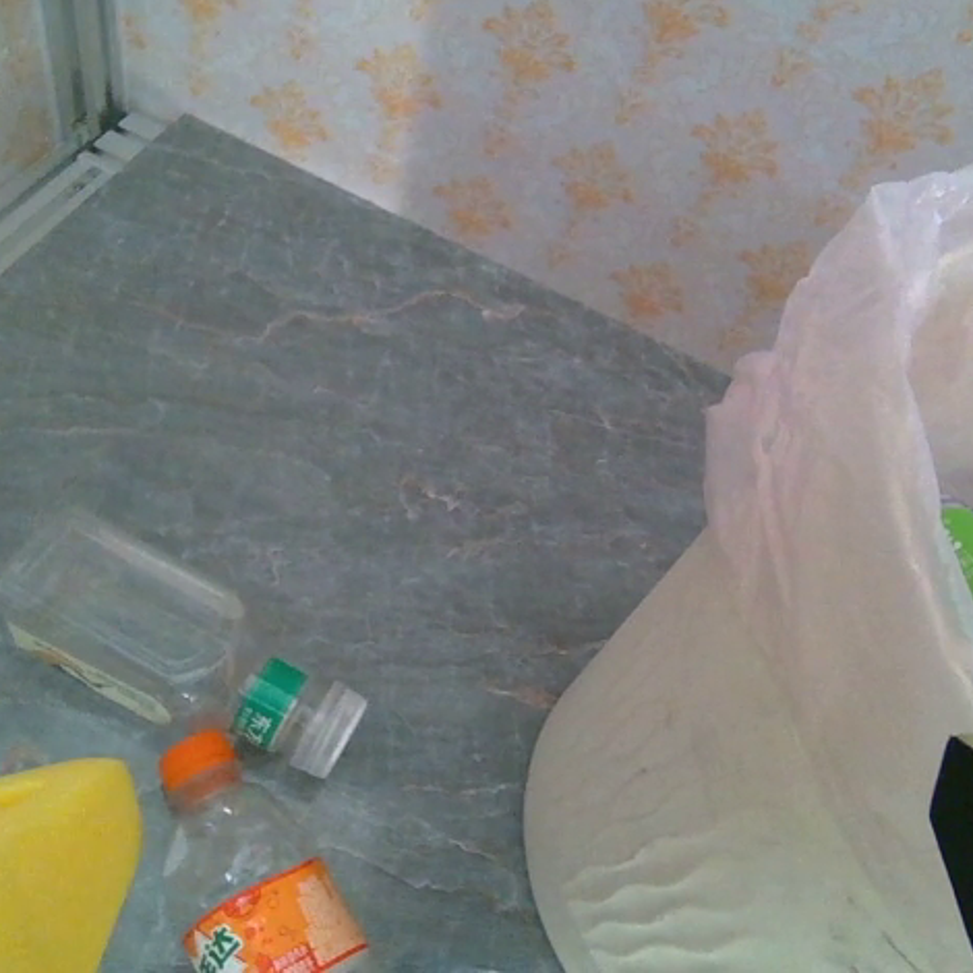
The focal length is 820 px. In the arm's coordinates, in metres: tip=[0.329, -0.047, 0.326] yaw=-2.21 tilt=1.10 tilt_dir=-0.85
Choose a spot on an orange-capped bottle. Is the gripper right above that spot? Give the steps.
Orange-capped bottle: at (257, 905)
Going straight down, the gripper lands at: (280, 954)
Gap right in the image: about -0.010 m
Gap up in the image: about 0.016 m
Image right, in the arm's axes = (cos(yaw), sin(yaw)) = (cos(-2.21), sin(-2.21)) = (-0.597, -0.803)
Image up, in the arm's axes = (-sin(yaw), cos(yaw)) = (0.803, -0.597)
Move = gap right * image right + gap up * image up = -0.010 * (-0.597, -0.803) + 0.016 * (0.803, -0.597) = (0.019, -0.002) m
New position = tip + move = (0.329, -0.047) + (0.019, -0.002) = (0.348, -0.049) m
Length of the move = sqrt(0.019^2 + (-0.002)^2) = 0.019 m
Lined up (within 0.02 m)? 0.019 < 0.02, so yes
